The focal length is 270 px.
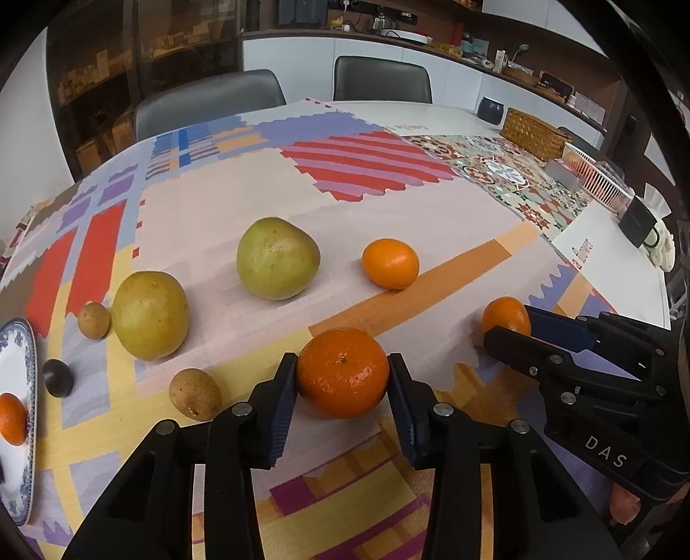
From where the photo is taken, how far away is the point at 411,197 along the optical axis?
0.251 metres

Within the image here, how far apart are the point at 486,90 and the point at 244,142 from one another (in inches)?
73.00

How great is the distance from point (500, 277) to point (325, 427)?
0.175 meters

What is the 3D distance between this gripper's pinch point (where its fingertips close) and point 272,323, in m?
0.050

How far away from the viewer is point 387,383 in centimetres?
10.9

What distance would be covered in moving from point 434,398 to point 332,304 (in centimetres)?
9.2

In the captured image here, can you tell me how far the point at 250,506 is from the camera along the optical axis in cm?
4.5

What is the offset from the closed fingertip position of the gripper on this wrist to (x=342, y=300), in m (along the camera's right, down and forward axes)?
(0.000, -0.030, 0.036)

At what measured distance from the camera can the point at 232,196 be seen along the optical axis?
0.236 metres

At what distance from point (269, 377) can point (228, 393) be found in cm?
2.5

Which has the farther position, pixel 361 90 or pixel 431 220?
pixel 361 90

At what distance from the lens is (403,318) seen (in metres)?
0.161

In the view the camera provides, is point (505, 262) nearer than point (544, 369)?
No

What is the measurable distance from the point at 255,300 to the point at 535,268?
244mm

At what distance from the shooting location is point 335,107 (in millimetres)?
473

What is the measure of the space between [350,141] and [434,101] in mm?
1369

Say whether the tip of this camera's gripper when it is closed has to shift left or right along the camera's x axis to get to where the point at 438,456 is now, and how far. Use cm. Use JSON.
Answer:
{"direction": "right", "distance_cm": 2.9}

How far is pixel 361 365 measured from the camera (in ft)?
0.338

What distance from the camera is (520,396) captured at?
13.0 cm

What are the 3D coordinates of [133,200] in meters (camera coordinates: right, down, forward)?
(-0.259, -0.115, 0.239)

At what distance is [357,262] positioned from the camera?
187 millimetres

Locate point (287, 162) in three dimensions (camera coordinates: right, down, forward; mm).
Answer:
(-65, -156, 286)

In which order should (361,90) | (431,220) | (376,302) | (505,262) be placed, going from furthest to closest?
(361,90), (431,220), (505,262), (376,302)

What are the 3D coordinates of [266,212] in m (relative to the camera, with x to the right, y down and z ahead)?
(-0.066, -0.072, 0.220)

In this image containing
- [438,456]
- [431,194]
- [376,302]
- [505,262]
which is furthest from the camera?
[431,194]

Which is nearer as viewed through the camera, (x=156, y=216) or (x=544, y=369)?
(x=544, y=369)

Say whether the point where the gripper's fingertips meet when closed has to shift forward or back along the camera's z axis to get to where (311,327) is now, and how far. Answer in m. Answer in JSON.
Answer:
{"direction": "forward", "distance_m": 0.023}
